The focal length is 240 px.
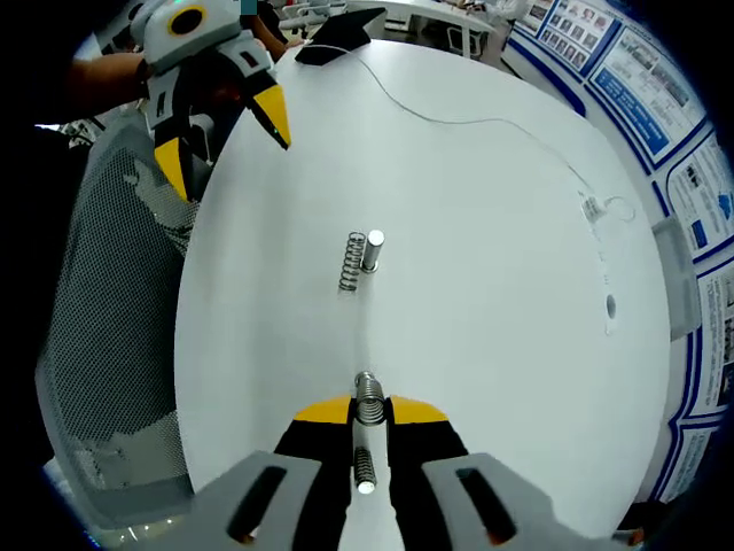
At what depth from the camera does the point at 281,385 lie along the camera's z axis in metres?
0.18

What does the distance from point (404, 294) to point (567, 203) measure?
330mm

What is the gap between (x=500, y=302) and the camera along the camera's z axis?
0.737 feet

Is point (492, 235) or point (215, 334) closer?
point (215, 334)

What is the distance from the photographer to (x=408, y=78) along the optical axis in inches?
12.83

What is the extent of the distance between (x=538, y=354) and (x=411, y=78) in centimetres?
48.6

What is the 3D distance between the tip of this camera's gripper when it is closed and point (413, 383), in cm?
8.2

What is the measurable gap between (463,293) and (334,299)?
0.12m

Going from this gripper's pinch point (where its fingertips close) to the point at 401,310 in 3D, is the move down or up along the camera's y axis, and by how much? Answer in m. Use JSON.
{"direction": "up", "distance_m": 0.037}

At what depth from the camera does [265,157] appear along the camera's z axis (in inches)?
9.63

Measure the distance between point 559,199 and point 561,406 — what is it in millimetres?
306

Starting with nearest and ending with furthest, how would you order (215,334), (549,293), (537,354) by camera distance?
1. (215,334)
2. (537,354)
3. (549,293)

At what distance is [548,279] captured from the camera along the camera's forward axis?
0.24 m

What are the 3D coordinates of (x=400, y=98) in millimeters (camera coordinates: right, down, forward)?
(47, -293, 300)

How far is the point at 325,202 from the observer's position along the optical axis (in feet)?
0.77

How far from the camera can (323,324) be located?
203 millimetres

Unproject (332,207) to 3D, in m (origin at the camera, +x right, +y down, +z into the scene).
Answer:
(-0.040, -0.076, 0.233)

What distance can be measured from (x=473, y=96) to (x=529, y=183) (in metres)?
0.22

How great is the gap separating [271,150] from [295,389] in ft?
0.88

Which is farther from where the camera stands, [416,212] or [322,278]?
[416,212]

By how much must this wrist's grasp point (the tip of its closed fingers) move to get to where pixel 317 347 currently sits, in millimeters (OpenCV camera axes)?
(-50, -7, 71)

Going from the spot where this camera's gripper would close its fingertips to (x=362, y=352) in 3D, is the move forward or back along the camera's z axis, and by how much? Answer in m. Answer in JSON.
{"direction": "forward", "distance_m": 0.074}

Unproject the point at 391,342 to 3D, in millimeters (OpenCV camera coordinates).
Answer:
(17, 52, 204)

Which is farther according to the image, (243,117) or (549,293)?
(243,117)

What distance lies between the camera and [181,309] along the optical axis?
0.623ft

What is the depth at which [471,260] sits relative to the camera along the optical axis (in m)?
0.23

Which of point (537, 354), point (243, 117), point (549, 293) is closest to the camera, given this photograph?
point (537, 354)
